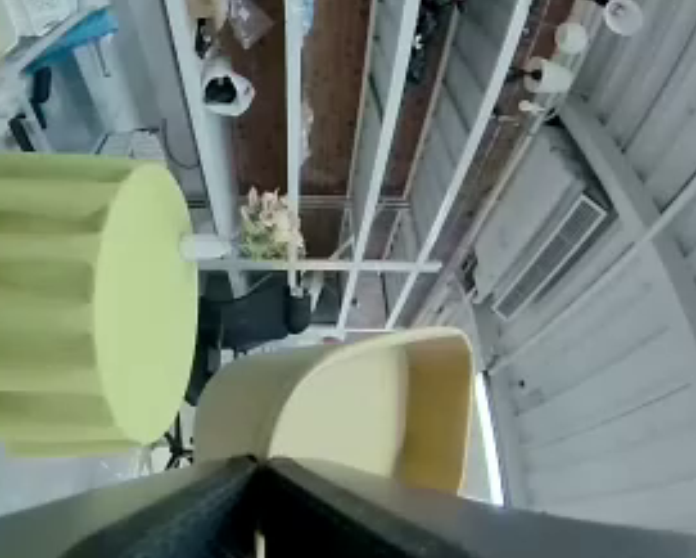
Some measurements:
Question: What's the depth of point <389, 240> in this frame?
Answer: 375 cm.

Question: What's the camera's distance to point <409, 91>?
Answer: 244 cm.

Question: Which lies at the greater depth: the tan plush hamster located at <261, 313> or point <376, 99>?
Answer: This photo doesn't show any tan plush hamster.

Question: At which pixel can you see any table, and how far away, in cm?
Answer: <121, 302>, 62 cm

